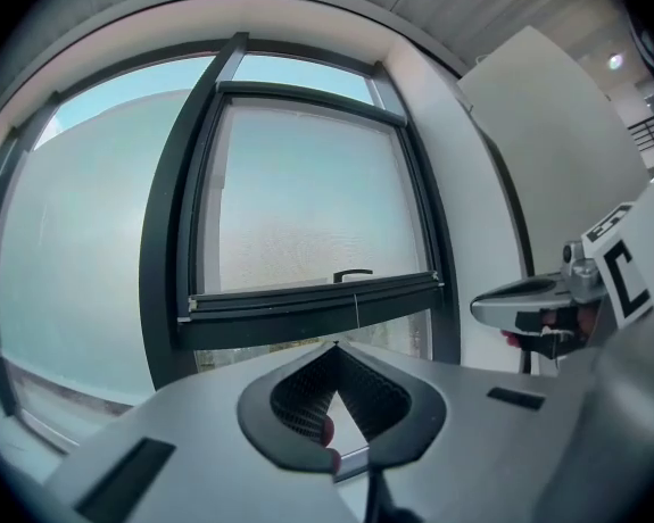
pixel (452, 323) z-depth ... 0.55m.
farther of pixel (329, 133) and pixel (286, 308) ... Pixel (329, 133).
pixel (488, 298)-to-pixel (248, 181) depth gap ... 0.38m.
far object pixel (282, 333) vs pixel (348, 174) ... Pixel (348, 174).
